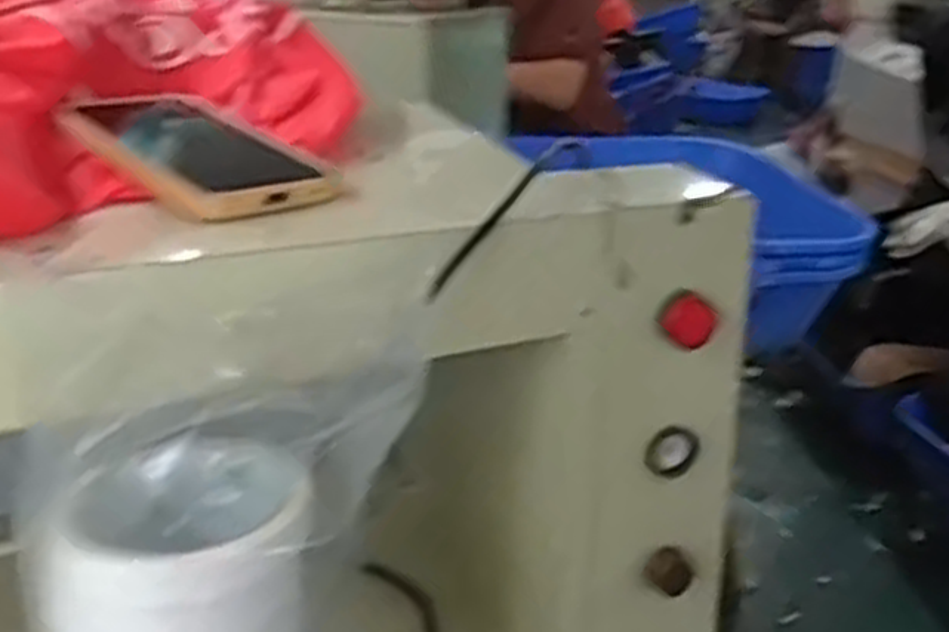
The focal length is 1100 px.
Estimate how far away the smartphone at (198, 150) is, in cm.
56.2
